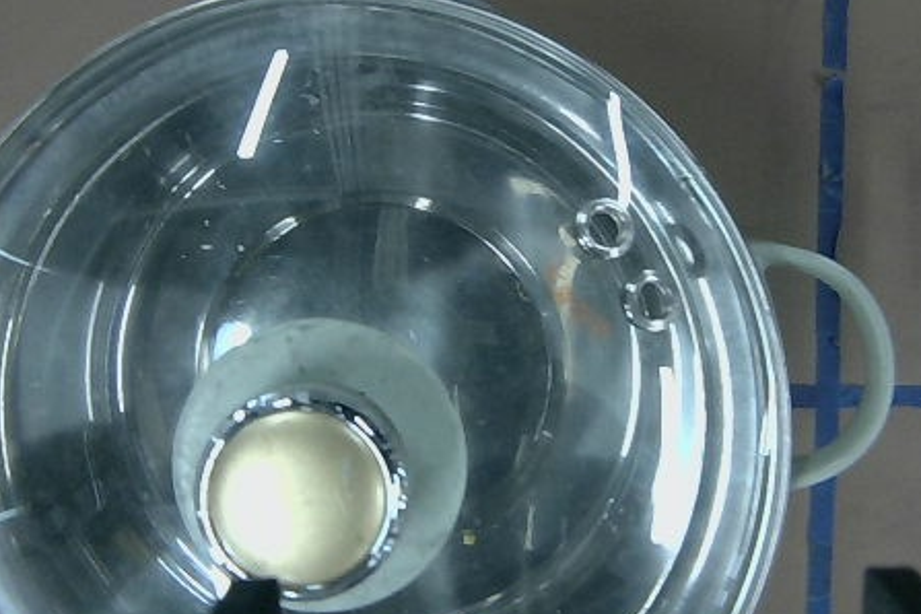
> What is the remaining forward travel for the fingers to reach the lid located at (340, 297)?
197 mm
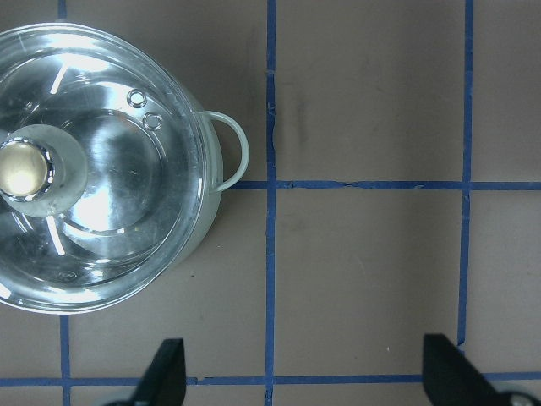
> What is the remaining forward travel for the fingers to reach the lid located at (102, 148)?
256 mm
